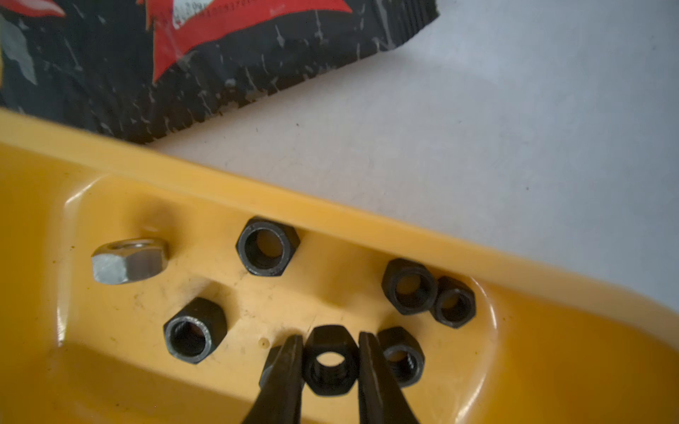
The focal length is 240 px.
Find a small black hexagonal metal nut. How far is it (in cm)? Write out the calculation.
Location: (413, 302)
Endpoints: (382, 280), (435, 296)
Span in pixels = sqrt((435 - 382)^2 + (296 - 280)^2) = 55 px
True span ≈ 2.4 cm
Distance = focal length * true span / span in pixels = 240 * 2.4 / 55 = 10.5 cm
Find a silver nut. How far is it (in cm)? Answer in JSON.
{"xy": [126, 261], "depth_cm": 9.5}
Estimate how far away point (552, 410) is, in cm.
8.8
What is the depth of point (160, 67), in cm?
9.6
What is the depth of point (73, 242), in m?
0.119
